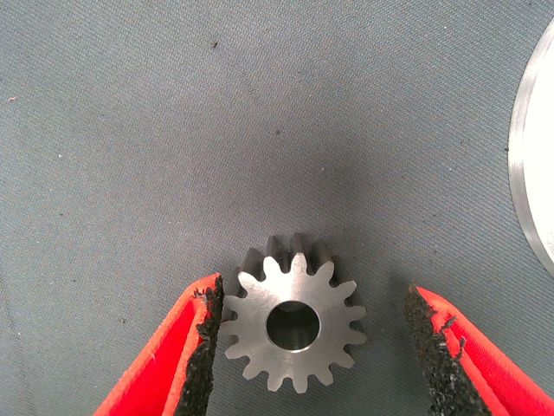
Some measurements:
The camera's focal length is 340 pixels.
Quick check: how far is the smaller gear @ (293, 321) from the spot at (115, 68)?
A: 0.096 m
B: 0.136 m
A
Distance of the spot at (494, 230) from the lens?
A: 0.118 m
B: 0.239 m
A
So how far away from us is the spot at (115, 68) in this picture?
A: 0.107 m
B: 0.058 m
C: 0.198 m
A
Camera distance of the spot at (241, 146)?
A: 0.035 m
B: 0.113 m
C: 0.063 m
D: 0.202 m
B
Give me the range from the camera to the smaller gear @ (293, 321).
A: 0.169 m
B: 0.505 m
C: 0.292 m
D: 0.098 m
D
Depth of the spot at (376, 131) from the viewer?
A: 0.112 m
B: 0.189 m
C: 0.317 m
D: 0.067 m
A
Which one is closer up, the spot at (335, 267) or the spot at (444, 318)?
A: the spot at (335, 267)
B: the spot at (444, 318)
B
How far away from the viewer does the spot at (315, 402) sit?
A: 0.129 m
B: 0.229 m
A
